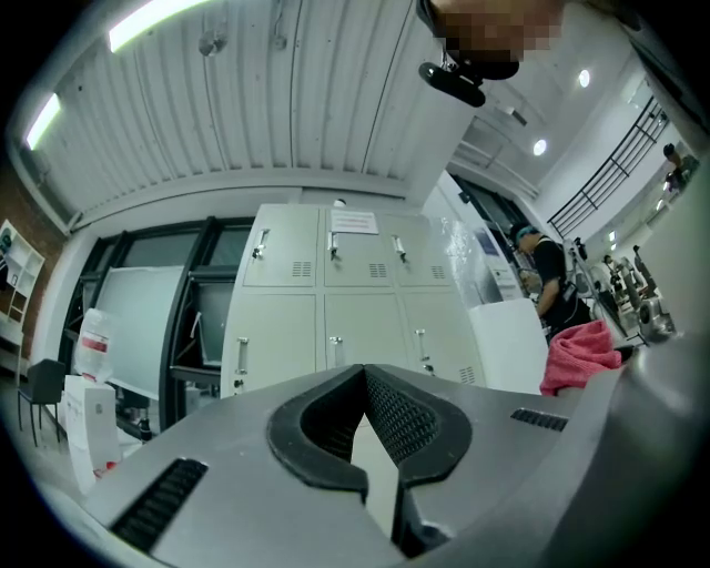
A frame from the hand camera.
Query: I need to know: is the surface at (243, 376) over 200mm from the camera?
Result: Yes.
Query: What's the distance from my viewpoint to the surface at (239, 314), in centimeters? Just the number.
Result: 46.9
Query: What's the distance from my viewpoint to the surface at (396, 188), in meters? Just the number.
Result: 1.611
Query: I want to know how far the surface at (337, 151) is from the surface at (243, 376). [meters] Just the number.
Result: 1.809
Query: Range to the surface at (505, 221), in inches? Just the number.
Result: 122.3
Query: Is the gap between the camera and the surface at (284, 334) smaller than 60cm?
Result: Yes.
